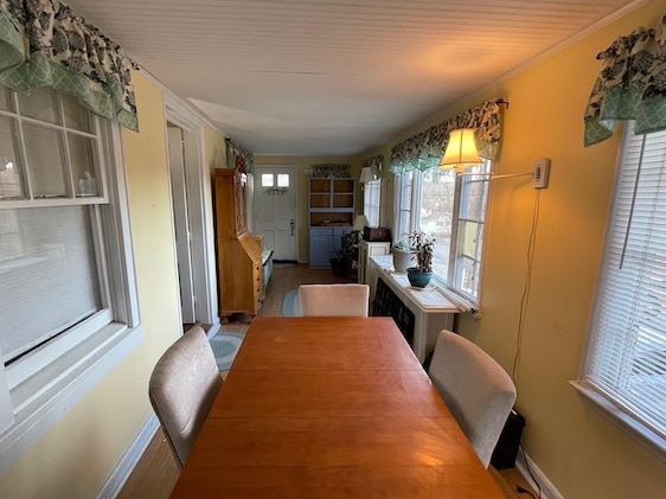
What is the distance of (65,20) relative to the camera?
1.14 metres

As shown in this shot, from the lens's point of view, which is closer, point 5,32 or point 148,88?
point 5,32

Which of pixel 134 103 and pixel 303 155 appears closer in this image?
pixel 134 103

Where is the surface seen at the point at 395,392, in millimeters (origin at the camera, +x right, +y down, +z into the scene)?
(234, 548, 1163)

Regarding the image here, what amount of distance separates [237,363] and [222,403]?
0.27 meters

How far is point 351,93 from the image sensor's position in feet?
7.45

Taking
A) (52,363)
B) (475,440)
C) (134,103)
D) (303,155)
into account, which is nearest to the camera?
(475,440)

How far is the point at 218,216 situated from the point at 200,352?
2.38 m

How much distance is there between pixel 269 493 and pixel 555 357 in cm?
150

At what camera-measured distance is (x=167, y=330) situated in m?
2.20

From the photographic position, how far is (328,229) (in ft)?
20.2

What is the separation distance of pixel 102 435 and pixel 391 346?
148 centimetres

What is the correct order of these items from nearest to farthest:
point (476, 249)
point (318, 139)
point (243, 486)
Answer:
point (243, 486)
point (476, 249)
point (318, 139)

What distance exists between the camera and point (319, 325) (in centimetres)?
175

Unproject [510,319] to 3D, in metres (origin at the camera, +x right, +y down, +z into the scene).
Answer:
(1.06, 0.42, 1.87)

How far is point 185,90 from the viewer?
2214 millimetres

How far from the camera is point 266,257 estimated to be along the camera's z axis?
4519 millimetres

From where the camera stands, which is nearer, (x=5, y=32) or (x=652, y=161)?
(x=5, y=32)

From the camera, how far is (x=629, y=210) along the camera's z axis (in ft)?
4.03

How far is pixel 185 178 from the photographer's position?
299 cm

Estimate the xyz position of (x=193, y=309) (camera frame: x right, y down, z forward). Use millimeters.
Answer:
(-1520, 659, 3236)

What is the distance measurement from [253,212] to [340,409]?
525 centimetres

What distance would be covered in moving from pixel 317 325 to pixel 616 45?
1759 millimetres
